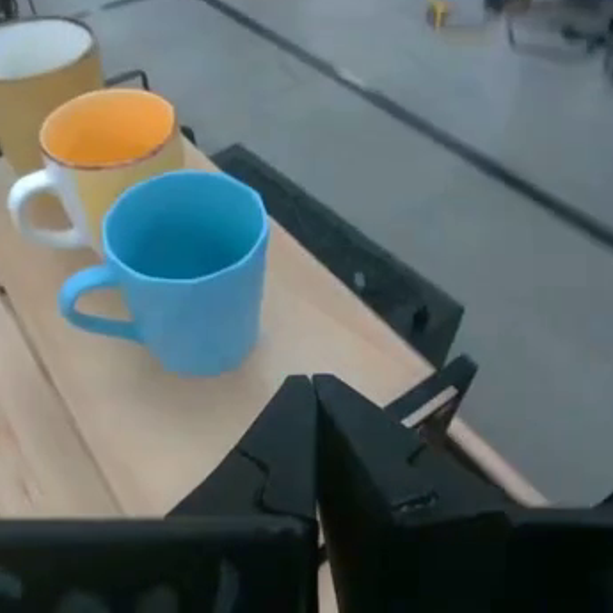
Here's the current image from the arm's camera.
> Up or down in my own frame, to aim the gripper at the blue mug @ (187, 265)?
down
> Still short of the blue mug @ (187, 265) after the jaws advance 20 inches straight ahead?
nope
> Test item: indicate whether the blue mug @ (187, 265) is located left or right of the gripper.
left
